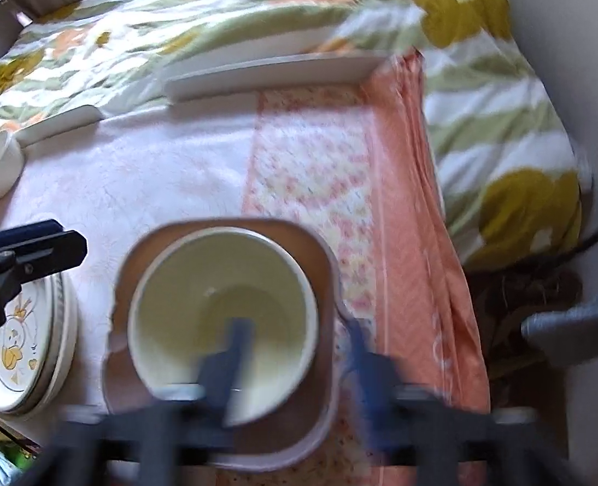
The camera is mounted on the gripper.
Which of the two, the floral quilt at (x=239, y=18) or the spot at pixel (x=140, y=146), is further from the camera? the floral quilt at (x=239, y=18)
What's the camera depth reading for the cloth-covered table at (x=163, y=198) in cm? 30.3 cm
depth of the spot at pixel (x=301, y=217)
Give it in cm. 27.0 cm
